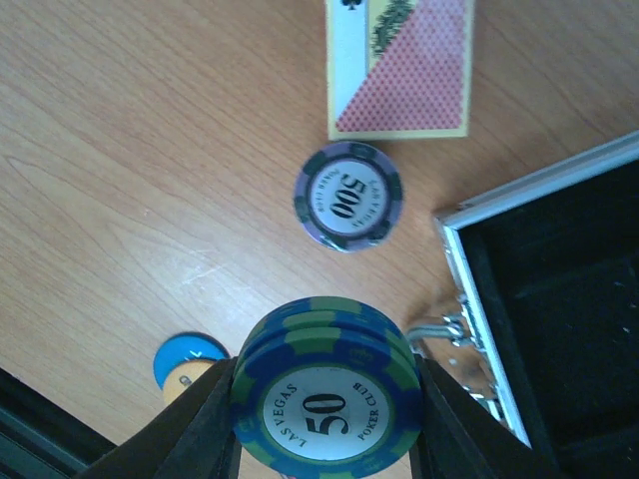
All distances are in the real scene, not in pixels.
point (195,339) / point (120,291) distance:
5.3 cm
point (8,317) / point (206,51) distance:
20.2 cm
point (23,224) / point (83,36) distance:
11.1 cm
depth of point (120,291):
23.1 cm
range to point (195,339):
23.2 cm
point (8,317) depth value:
23.9 cm
